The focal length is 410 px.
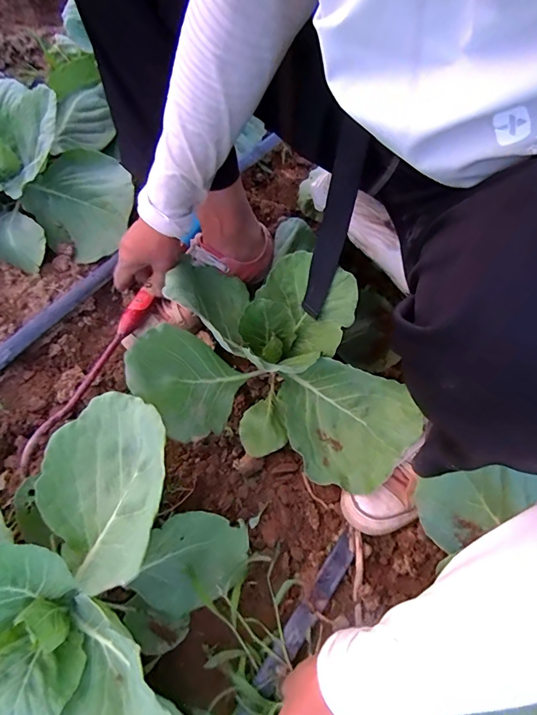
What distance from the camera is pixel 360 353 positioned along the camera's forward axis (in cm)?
57.2

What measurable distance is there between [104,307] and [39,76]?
2.793 feet

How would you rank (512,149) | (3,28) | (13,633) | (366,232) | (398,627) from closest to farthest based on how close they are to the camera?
1. (512,149)
2. (398,627)
3. (13,633)
4. (366,232)
5. (3,28)

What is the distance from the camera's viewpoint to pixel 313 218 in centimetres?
69.4

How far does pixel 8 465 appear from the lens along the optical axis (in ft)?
1.653

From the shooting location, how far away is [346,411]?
19.24 inches

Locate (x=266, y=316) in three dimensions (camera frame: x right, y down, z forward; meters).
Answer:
(-0.002, -0.050, 0.490)

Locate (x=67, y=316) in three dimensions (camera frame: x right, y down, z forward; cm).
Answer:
(-26.9, -5.6, 54.9)

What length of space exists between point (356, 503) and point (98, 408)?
28.8 cm

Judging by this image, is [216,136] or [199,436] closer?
[216,136]

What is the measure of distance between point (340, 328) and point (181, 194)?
222 millimetres

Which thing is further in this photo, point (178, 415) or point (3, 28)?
point (3, 28)

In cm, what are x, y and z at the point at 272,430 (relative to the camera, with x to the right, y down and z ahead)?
(0.5, 9.0, 50.2)

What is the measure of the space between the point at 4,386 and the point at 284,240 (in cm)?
41.3

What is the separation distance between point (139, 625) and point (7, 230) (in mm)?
528

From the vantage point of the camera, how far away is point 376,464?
450 mm

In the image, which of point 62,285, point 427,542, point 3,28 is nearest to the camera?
point 427,542

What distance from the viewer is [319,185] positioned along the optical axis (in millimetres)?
556

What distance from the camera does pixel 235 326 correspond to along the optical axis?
1.739 ft

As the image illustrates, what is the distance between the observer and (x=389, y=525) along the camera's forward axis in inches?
17.34

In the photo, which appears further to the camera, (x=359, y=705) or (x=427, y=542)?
(x=427, y=542)

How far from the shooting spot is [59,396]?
0.517m

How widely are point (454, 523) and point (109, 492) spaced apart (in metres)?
0.353
